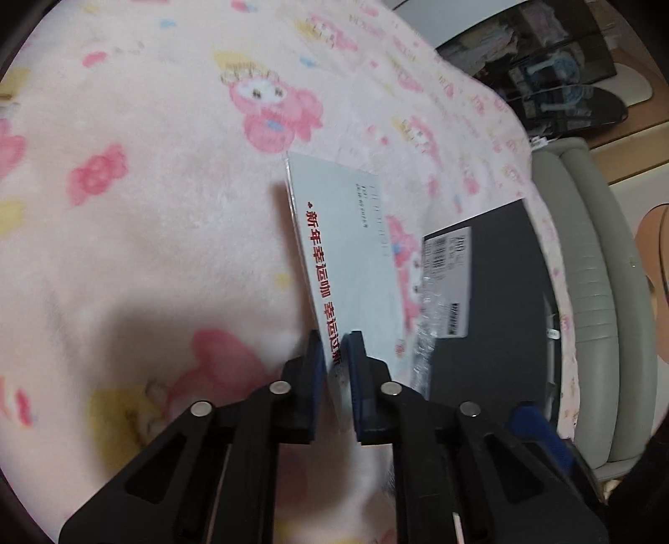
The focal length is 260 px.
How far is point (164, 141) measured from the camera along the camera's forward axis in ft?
0.297

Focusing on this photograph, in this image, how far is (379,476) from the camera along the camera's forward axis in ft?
0.419

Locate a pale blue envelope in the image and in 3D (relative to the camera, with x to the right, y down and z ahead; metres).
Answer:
(351, 250), at (0.011, -0.012, 0.139)

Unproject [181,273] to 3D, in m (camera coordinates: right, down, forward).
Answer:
(-0.060, 0.000, 0.091)

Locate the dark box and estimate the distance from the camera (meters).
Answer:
(501, 293), 0.151 meters

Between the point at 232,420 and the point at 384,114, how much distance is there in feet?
0.938

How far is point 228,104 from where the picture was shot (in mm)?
117

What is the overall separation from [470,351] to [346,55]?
13.30 inches

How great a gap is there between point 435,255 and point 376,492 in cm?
19.5

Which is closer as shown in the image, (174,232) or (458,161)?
(174,232)

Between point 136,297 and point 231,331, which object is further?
point 231,331

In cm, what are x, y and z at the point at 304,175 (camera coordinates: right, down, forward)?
(-1.4, -4.9, 12.1)

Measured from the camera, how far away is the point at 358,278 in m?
0.140

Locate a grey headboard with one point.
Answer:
(593, 293)

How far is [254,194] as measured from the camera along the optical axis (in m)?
0.118

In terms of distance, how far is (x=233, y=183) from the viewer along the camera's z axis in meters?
0.112

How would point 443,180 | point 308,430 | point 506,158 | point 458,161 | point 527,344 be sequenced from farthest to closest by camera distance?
point 506,158 > point 458,161 > point 443,180 > point 527,344 > point 308,430

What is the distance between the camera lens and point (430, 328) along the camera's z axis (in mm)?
184

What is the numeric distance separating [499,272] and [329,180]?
0.446 feet

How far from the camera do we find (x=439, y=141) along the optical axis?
0.320 m
